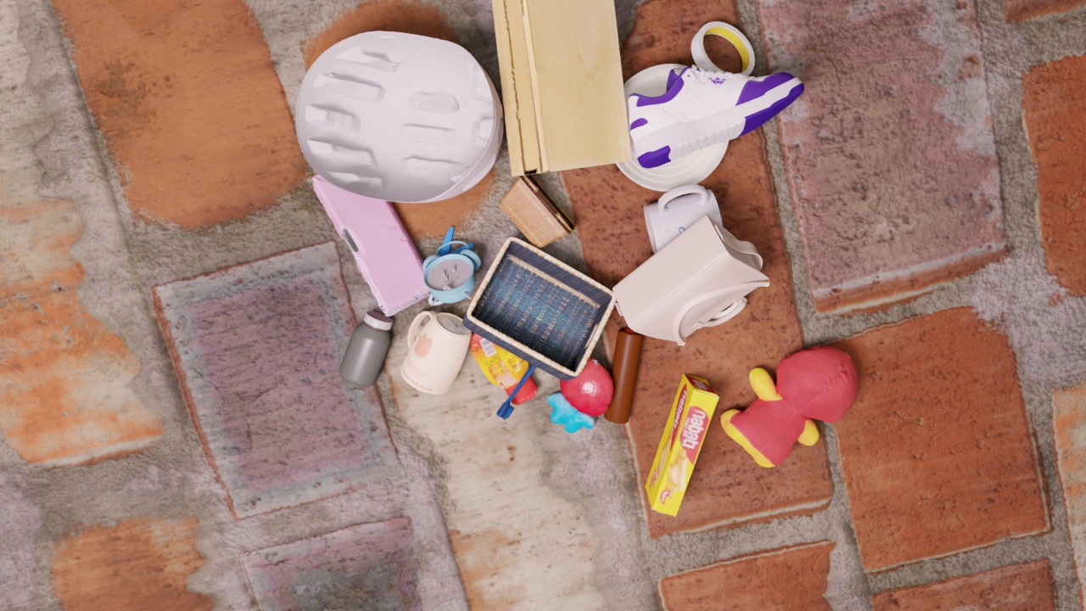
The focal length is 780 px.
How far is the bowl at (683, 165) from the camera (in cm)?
112.2
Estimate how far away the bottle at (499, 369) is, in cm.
120.1
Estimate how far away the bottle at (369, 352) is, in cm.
119.6
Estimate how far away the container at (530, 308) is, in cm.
114.8
